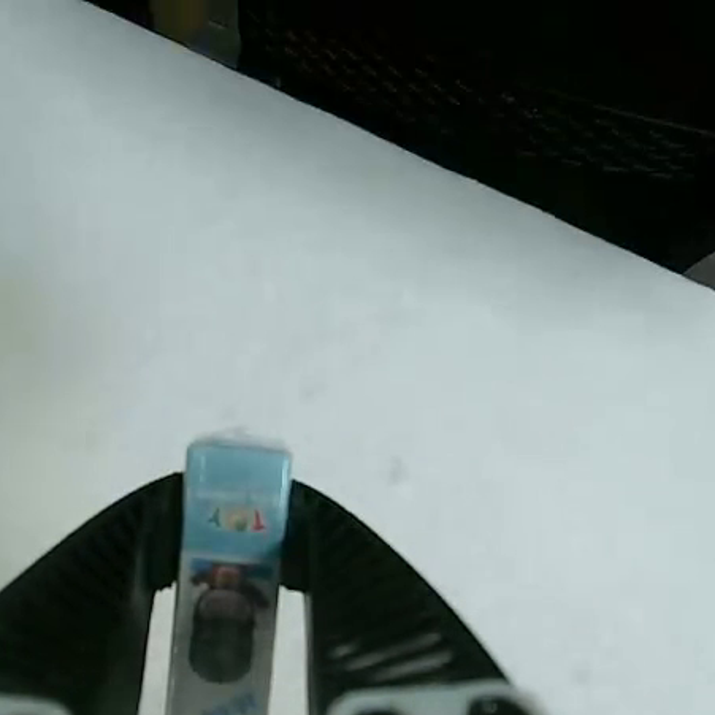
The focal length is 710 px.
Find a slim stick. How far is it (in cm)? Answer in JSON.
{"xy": [233, 474], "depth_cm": 12.7}
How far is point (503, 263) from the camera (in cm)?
35.1
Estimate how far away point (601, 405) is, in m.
0.334
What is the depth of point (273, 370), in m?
0.324
